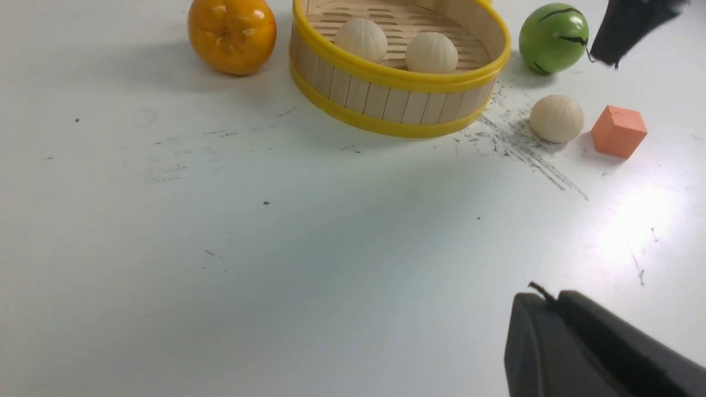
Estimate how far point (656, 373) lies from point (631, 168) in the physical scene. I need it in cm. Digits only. 47.9
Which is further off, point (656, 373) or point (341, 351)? point (341, 351)
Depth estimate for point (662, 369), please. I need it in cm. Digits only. 8.7
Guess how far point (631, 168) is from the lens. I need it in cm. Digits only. 50.3
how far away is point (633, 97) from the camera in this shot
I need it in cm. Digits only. 59.8
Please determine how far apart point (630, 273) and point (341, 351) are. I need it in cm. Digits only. 25.2
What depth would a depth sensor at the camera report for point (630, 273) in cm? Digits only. 40.9
